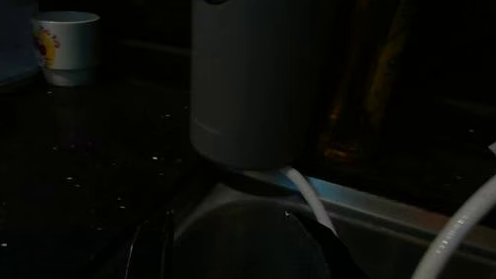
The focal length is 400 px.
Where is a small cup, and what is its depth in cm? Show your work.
Location: (65, 35)
Edge pixels: (36, 48), (96, 48)
Size in pixels = 96 - 36 = 60 px
True size ≈ 7.2 cm
Depth = focal length * true size / size in pixels = 400 * 7.2 / 60 = 48.0 cm
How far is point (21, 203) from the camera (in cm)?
28.8
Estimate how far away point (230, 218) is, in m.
0.36
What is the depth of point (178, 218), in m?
0.33
